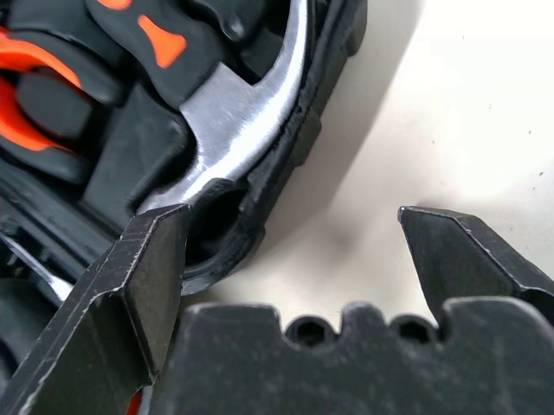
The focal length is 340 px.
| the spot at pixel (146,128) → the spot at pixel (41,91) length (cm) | 6 |
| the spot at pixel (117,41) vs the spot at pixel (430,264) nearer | spot at pixel (430,264) |
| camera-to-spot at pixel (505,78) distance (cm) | 11 |
